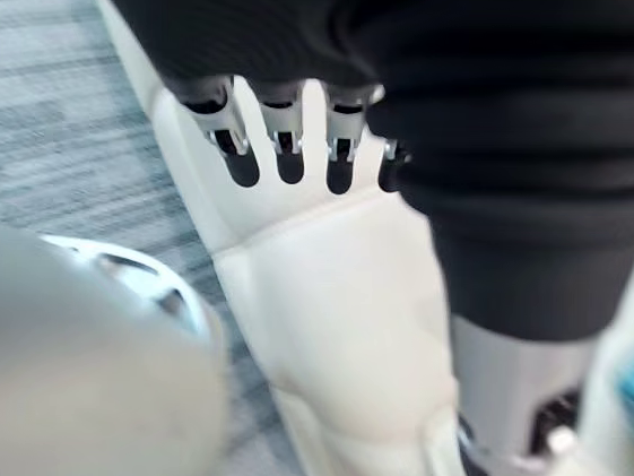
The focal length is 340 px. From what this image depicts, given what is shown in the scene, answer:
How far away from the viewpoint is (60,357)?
0.270ft

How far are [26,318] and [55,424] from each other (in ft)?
0.084

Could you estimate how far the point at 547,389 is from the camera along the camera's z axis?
0.062m

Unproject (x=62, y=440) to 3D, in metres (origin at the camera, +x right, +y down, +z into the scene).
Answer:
(-0.054, 0.043, 0.074)

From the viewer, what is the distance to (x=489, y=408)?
0.072 m

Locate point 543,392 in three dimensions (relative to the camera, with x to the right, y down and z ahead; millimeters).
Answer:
(44, 30, 63)

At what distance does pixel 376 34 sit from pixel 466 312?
5.2 centimetres

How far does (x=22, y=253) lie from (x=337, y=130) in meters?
0.116

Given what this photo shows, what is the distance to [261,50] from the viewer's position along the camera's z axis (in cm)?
7.2

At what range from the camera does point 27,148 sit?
19.70 inches

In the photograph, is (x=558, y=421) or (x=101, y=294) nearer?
(x=558, y=421)

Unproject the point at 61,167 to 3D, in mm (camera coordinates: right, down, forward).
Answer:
(-365, -100, 512)

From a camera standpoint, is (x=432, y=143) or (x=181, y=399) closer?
(x=432, y=143)

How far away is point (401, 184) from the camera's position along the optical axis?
6.4cm

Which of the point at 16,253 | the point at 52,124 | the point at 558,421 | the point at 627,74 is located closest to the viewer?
the point at 627,74

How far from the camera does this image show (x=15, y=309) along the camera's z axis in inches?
3.20

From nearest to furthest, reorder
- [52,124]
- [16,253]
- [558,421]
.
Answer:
[558,421]
[16,253]
[52,124]

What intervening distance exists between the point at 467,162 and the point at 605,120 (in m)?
0.017

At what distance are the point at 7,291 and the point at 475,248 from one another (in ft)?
0.338

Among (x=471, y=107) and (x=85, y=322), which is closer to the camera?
(x=471, y=107)

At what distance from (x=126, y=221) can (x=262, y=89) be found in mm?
497

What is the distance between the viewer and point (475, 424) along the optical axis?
0.251 feet

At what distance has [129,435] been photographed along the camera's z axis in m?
0.090
